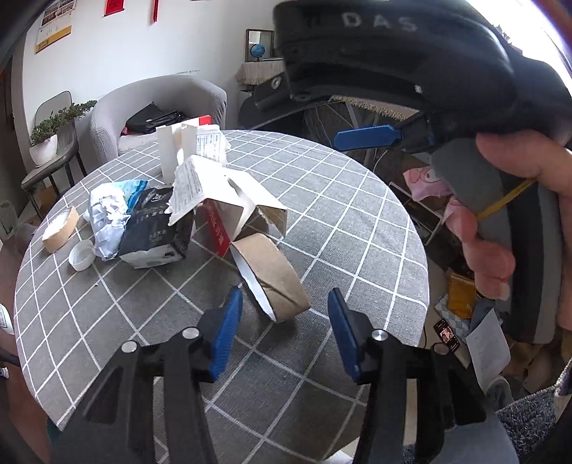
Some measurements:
Question: Which has the larger depth value, the spot at pixel x=432, y=307 or the spot at pixel x=259, y=418? Tell me briefly.
Answer: The more distant is the spot at pixel x=432, y=307.

Question: Which has the larger depth value, the spot at pixel x=317, y=189 or the spot at pixel x=223, y=233? Tell me briefly.
Answer: The more distant is the spot at pixel x=317, y=189.

Question: Which has the larger depth value, the spot at pixel x=167, y=172 or the spot at pixel x=184, y=239? Tell me briefly.
Answer: The more distant is the spot at pixel x=167, y=172.

Question: What's the camera's distance to the spot at pixel x=326, y=138 (centimeters)? Tell me briefly.
Answer: Maybe 149.8 centimetres.

Question: Next, the distance between the spot at pixel x=184, y=239 and the spot at pixel x=259, y=418. Answer in centimeters. Tell me briefly.
Answer: Best guess: 12.1 centimetres.

Question: How far is the spot at pixel x=317, y=189 from the spot at pixel x=167, y=172 (centimeters)? Tell me briefly.
Answer: Just about 16.1 centimetres.

Question: What distance separates the spot at pixel x=223, y=233 from the spot at pixel x=326, y=138 (centimeters)? Tell me briefly.
Answer: I'd say 156.5 centimetres.

